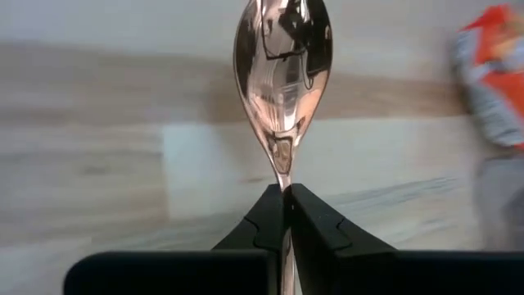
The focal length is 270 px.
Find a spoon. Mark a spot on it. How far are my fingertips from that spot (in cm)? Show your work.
Where the fingertips would meet: at (288, 196), depth ~ 11.0 cm
Spoon: at (282, 54), depth ~ 10.2 cm
Forward = object depth - fingertip depth = 10.2 - 11.0 = -0.8 cm
Right of the fingertips ~ -0.3 cm
Down from the fingertips ~ -5.6 cm
Straight-line distance = sqrt(forward**2 + right**2 + down**2) = sqrt((-0.8)**2 + (-0.3)**2 + (-5.6)**2) = 5.7 cm
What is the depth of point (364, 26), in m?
0.18
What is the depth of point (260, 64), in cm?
10.2
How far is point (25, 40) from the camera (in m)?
0.11
